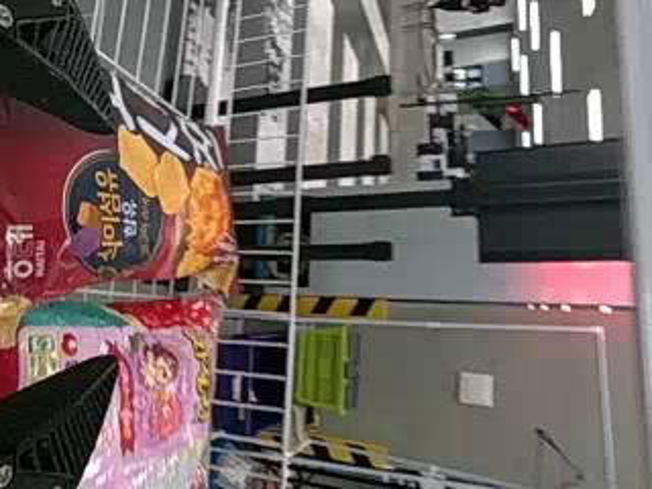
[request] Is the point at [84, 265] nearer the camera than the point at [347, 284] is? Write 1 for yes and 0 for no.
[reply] 1
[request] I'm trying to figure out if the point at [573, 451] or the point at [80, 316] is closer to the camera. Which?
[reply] point at [80, 316]
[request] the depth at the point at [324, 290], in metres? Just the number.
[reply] 2.17
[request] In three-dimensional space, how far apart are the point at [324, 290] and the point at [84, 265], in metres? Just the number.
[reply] 1.96
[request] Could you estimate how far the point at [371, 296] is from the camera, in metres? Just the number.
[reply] 2.09
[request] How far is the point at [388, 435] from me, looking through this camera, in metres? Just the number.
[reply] 1.93
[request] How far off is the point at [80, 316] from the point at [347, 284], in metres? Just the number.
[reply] 1.93
